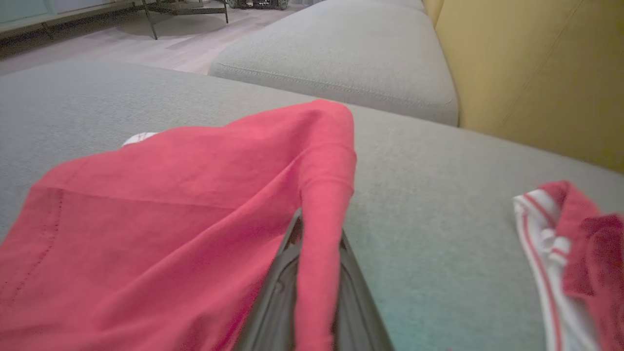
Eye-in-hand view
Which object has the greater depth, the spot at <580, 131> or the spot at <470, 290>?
the spot at <580, 131>

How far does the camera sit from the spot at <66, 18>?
1.546 m

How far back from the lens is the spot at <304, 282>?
0.069 m

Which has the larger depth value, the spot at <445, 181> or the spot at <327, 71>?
the spot at <327, 71>

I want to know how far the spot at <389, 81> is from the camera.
0.461 m

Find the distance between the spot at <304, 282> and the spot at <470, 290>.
0.123 m

